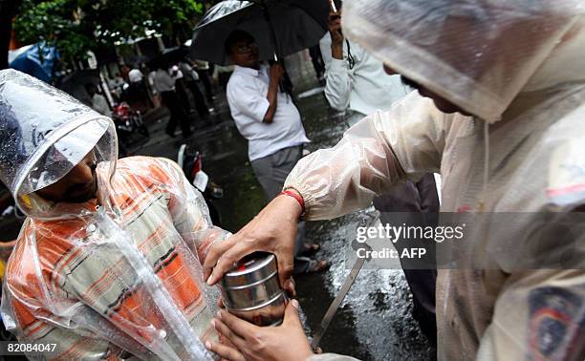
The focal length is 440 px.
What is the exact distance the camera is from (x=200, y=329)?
1700mm

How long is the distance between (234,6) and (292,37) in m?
0.58

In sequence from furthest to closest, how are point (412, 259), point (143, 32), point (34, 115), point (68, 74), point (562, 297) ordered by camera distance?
point (68, 74) > point (143, 32) > point (412, 259) > point (34, 115) > point (562, 297)

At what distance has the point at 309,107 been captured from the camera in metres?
9.34

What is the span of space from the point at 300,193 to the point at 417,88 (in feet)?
1.86

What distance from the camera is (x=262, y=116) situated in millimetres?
3520

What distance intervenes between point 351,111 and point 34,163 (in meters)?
2.19

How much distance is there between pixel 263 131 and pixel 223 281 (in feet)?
8.27

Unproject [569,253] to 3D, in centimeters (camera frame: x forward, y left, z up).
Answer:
(79, -50, -13)

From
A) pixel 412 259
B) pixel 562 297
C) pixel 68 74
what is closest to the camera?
pixel 562 297

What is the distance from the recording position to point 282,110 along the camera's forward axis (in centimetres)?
365

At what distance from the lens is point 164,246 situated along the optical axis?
1698 mm

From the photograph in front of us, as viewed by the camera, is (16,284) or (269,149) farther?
(269,149)

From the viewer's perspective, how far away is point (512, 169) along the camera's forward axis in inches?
37.2

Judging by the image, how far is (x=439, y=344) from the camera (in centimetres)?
129

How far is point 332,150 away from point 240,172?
220 inches

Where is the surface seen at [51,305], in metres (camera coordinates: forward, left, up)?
(1.44, 0.79, -0.41)

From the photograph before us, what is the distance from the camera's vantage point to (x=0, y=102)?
1.45m

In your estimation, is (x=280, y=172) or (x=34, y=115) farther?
(x=280, y=172)

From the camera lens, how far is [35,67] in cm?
875

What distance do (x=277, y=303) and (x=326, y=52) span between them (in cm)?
293

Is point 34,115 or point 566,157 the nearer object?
point 566,157

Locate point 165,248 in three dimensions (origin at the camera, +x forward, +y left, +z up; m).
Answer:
(1.70, 0.49, -0.27)
